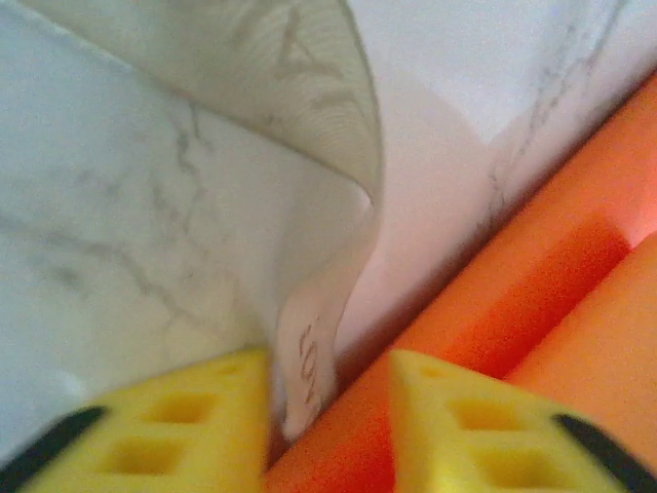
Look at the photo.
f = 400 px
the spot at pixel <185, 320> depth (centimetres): 6.9
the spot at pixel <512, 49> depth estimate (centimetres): 7.6
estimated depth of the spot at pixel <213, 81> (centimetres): 4.7
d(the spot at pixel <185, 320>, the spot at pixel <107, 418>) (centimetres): 1.8
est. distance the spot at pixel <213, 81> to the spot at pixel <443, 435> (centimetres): 5.9
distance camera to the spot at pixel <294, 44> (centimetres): 5.0
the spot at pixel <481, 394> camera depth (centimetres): 7.0
